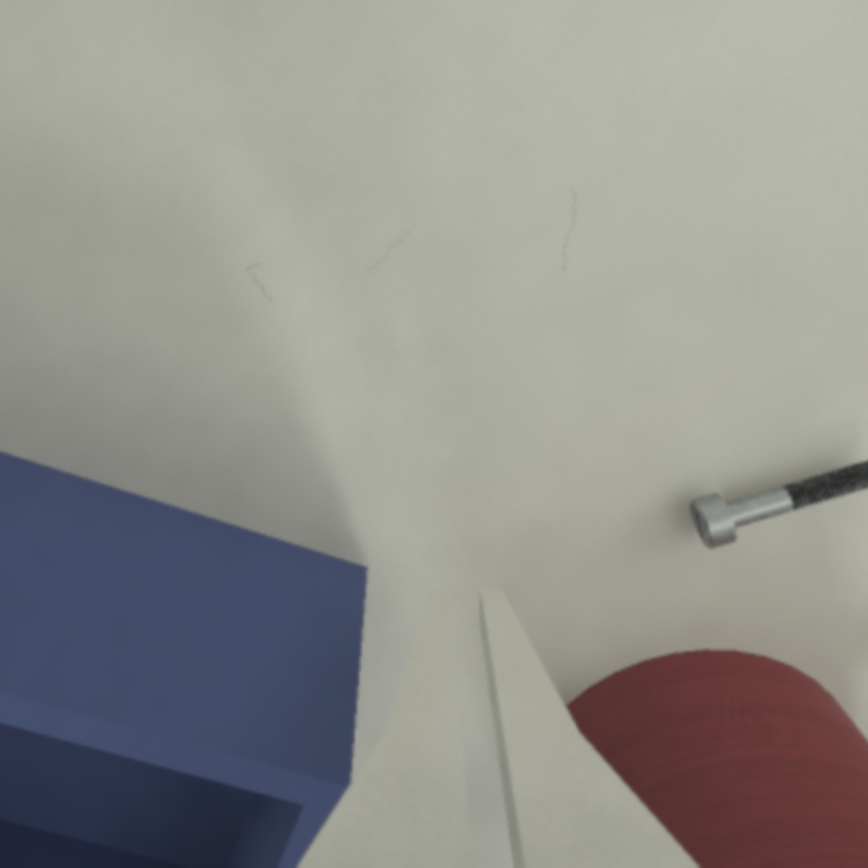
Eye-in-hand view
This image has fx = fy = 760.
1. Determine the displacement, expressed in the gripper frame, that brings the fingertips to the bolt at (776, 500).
That's 6.8 centimeters right, 1.0 centimeters up and 2.4 centimeters forward.
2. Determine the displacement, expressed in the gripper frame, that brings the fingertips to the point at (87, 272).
That's 7.5 centimeters left, 5.7 centimeters up and 2.9 centimeters forward.
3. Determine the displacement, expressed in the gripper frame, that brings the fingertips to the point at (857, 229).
That's 7.8 centimeters right, 6.6 centimeters up and 3.2 centimeters forward.
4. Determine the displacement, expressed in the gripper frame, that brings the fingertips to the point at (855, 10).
That's 6.9 centimeters right, 10.4 centimeters up and 3.1 centimeters forward.
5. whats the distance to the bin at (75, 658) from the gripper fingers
Roughly 6.8 centimeters.
